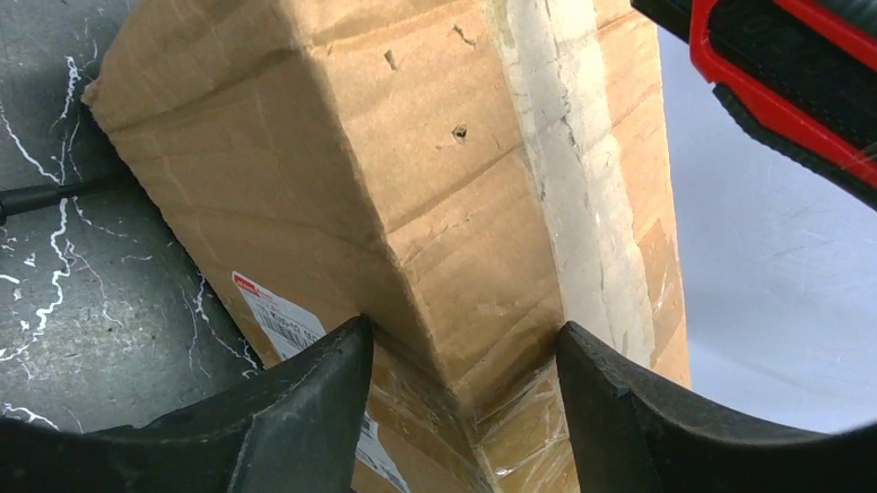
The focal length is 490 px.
Would the red-and-black utility knife at x=830, y=70 be in the half of this photo touching the neighbouring image if the neighbour went on the right?
Yes
Seen from the reverse side of a transparent slide of this photo, which side of the red-and-black utility knife at x=830, y=70 is the white label at x=371, y=452 on: left or right?
Right
If the camera moved only as far as the white label at x=371, y=452 is away, would it still fall short of the red-and-black utility knife at x=830, y=70?
No
